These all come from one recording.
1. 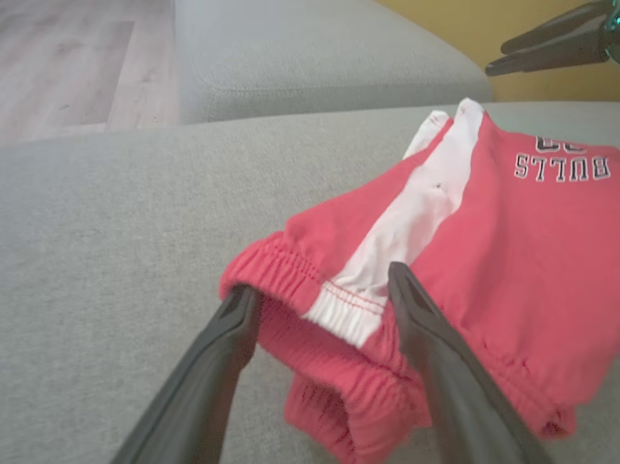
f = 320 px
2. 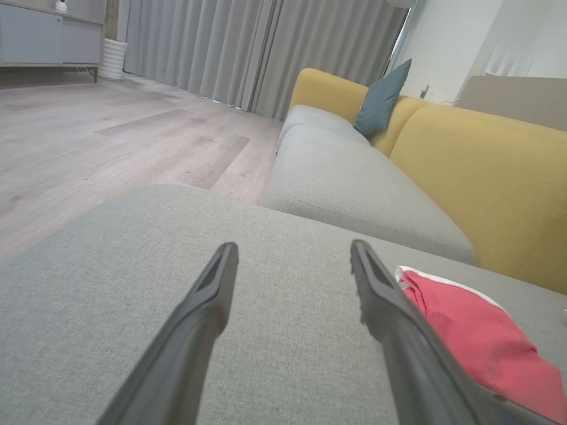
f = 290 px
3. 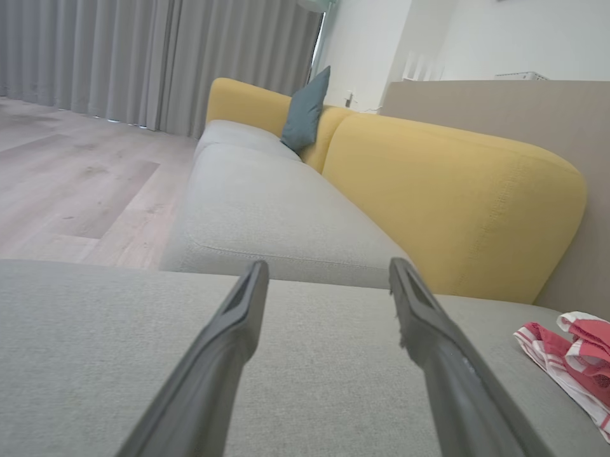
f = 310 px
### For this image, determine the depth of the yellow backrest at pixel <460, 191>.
708 millimetres

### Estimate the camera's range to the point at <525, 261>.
684 millimetres

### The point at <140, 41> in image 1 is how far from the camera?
1574 millimetres

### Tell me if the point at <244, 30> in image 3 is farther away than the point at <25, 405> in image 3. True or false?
true

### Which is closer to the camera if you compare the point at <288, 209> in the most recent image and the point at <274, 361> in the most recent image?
the point at <274, 361> in the most recent image

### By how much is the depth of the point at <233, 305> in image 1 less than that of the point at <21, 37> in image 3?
2778 millimetres

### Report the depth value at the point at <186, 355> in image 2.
61 millimetres

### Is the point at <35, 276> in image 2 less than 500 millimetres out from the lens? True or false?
true

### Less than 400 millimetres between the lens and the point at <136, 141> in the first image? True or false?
true

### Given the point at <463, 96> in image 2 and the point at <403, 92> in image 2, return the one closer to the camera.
the point at <463, 96> in image 2

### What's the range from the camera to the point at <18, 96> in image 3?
3023 millimetres

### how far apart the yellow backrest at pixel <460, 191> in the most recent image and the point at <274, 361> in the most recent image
614 millimetres

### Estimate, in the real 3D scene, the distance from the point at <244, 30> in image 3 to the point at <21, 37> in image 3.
1998 millimetres

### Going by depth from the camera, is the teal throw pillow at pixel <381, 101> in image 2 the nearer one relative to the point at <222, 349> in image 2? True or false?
false

